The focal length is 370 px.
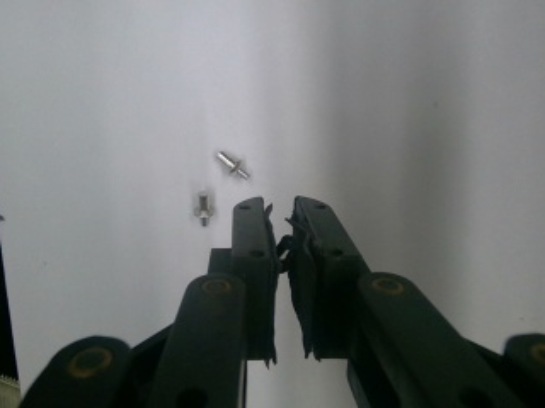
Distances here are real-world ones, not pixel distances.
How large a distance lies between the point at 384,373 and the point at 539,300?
17.0 centimetres

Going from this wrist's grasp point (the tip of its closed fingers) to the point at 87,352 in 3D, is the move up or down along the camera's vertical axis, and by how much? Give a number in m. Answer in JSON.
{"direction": "down", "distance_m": 0.017}

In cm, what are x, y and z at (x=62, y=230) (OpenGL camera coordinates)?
(-9.7, -1.2, -16.3)

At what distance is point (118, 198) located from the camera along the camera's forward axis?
6.48 inches

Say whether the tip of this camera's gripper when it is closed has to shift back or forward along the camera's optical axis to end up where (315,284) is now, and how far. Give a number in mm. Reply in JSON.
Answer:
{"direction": "back", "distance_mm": 33}

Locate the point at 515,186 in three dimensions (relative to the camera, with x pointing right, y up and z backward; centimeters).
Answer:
(11.4, 0.8, -18.3)

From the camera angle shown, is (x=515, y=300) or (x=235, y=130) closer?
(x=235, y=130)

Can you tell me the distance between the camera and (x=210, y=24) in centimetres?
16.1

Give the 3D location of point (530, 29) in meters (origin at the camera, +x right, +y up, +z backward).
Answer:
(0.117, 0.079, -0.176)

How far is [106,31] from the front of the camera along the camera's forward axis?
6.18 inches

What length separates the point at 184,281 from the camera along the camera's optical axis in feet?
0.563

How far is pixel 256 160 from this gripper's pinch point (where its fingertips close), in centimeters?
6.3

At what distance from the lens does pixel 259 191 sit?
17.1 centimetres

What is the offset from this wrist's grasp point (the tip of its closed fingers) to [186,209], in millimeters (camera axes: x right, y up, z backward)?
(-40, 4, -55)

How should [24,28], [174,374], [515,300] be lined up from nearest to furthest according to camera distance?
[174,374], [24,28], [515,300]

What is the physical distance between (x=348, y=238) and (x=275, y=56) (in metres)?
0.110

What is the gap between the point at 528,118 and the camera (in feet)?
0.590

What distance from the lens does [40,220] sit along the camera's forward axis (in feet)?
0.531

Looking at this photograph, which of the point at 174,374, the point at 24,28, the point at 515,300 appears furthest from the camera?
the point at 515,300

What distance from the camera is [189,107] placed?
0.537 ft

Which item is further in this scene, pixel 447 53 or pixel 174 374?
pixel 447 53

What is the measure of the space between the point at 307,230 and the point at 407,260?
0.107 m

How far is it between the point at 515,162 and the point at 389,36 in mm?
84

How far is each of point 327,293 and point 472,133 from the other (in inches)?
5.47

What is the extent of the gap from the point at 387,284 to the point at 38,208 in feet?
0.515

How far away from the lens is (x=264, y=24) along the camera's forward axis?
6.44 inches

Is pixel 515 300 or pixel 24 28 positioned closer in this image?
pixel 24 28
